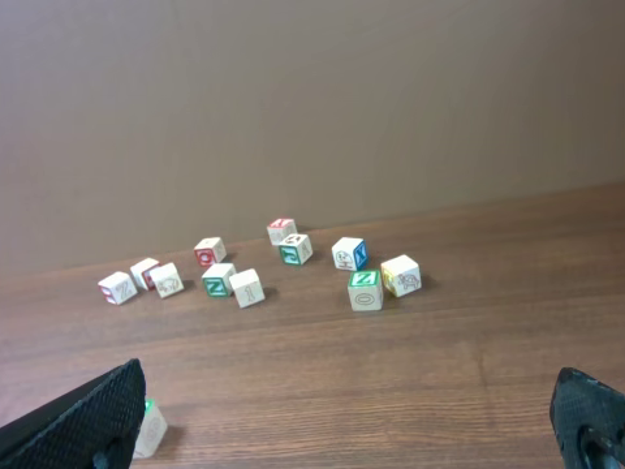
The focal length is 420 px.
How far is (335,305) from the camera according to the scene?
458mm

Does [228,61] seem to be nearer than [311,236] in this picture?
Yes

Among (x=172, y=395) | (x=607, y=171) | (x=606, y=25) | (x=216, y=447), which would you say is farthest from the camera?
(x=607, y=171)

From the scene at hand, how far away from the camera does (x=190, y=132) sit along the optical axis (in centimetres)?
60.9

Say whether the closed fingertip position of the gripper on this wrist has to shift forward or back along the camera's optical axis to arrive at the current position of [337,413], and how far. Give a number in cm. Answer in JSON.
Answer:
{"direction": "forward", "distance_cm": 23.2}

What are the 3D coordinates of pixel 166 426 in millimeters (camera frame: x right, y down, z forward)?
(-120, 158, 357)

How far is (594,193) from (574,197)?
2.7 cm

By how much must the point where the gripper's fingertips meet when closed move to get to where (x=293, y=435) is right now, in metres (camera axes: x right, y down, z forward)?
(-0.022, 0.116, 0.223)

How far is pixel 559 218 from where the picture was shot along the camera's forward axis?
51.6 centimetres

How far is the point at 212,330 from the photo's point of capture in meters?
0.469

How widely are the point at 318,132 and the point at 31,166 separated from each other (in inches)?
17.02

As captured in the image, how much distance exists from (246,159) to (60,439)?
22.34 inches

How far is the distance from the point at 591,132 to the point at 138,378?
2.085 feet

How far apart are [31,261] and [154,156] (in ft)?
1.001

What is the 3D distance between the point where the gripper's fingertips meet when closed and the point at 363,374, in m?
0.277

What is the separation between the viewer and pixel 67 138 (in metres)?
0.635

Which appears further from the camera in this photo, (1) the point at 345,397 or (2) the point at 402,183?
(2) the point at 402,183

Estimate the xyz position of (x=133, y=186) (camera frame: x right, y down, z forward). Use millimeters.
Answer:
(-268, -72, 659)

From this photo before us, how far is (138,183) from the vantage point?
65.5 centimetres

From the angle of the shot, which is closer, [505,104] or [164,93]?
[505,104]

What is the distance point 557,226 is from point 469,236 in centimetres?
10.8

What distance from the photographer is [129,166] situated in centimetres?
64.4

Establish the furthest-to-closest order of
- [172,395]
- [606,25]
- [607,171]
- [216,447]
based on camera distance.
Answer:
[607,171] → [606,25] → [172,395] → [216,447]

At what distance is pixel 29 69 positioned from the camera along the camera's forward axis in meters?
0.595

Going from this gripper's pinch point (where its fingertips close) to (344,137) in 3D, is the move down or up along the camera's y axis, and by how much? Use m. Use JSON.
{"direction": "up", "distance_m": 0.170}

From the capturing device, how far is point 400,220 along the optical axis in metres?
0.613

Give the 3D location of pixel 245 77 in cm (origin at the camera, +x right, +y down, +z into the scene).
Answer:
(-8.7, -20.8, 56.6)
